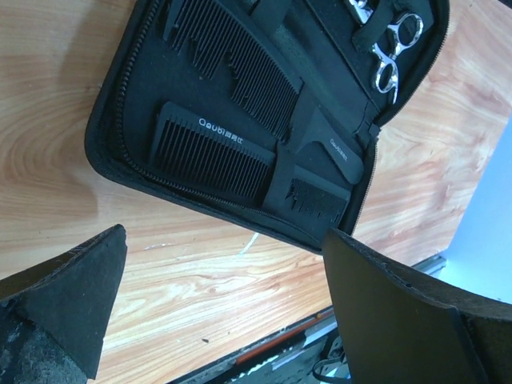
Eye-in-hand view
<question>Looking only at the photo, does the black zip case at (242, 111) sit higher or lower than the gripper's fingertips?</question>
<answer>Higher</answer>
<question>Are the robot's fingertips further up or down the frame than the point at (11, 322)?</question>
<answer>Up</answer>
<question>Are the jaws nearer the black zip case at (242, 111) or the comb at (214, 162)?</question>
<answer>The comb</answer>
